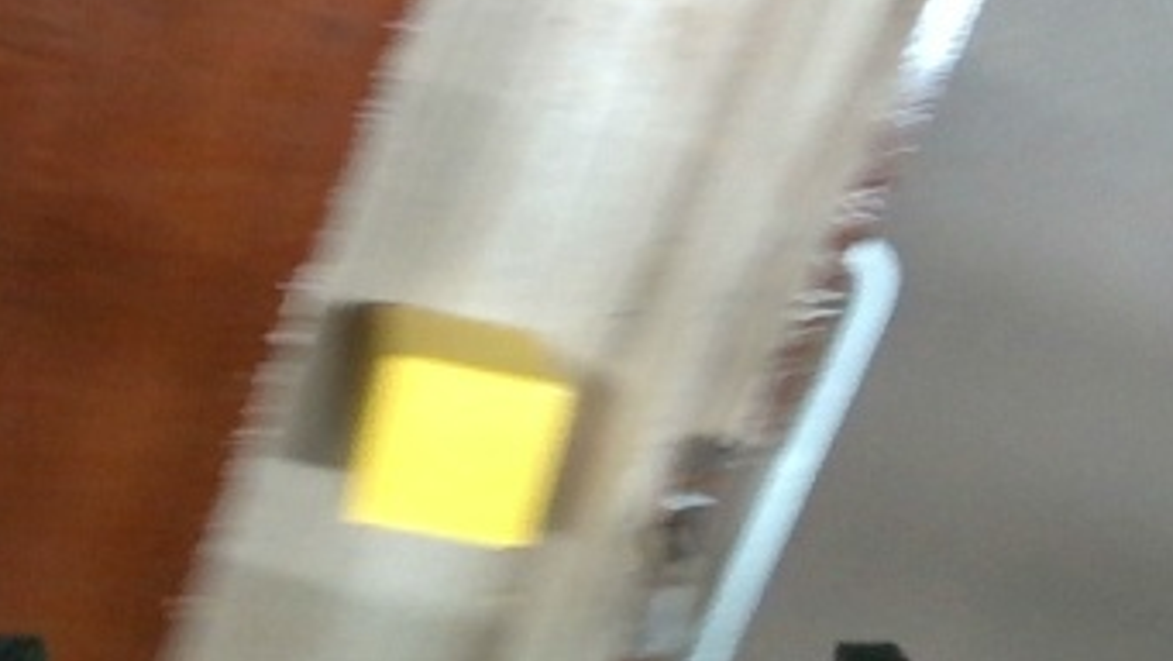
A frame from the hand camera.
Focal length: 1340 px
**Can the hand, opened 0.08 metres, get around the yellow block?
a: Yes
b: No**
a

